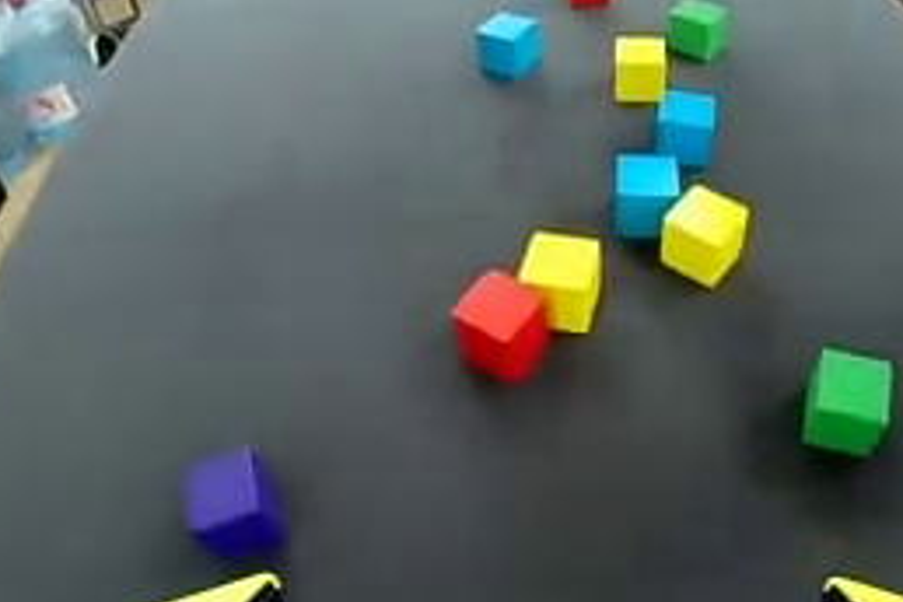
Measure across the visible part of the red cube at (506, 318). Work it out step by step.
True span ≈ 3.7 cm
Edge pixels: (479, 364), (524, 289)
Span in pixels = √((524 − 479)² + (364 − 289)²) = 87 px
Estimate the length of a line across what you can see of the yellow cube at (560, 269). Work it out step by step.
True span ≈ 4.2 cm
Edge pixels: (560, 236), (560, 330)
Span in pixels = 330 − 236 = 94 px
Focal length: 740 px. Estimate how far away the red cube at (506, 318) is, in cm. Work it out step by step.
Depth = focal length × true span ÷ span in pixels = 740 × 3.7 ÷ 87 = 31.5 cm
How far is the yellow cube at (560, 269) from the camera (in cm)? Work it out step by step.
Depth = focal length × true span ÷ span in pixels = 740 × 4.2 ÷ 94 = 33.1 cm
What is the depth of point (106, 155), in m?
0.46
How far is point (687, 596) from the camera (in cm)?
25.6
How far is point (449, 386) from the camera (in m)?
0.32
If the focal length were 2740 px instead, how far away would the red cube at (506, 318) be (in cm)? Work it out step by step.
Depth = focal length × true span ÷ span in pixels = 2740 × 3.7 ÷ 87 = 116.5 cm
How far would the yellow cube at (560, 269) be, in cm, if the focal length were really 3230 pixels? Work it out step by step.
Depth = focal length × true span ÷ span in pixels = 3230 × 4.2 ÷ 94 = 144.3 cm
